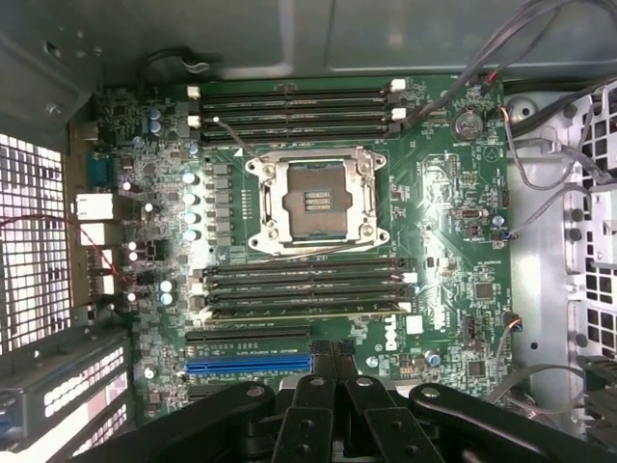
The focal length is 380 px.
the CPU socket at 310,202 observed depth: 27.7 cm
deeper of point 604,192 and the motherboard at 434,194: the motherboard at 434,194
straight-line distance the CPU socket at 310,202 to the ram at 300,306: 7.7 cm
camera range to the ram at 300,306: 27.9 cm
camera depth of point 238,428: 9.4 cm
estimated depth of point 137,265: 27.6 cm
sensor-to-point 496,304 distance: 28.3 cm
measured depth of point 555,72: 28.7 cm
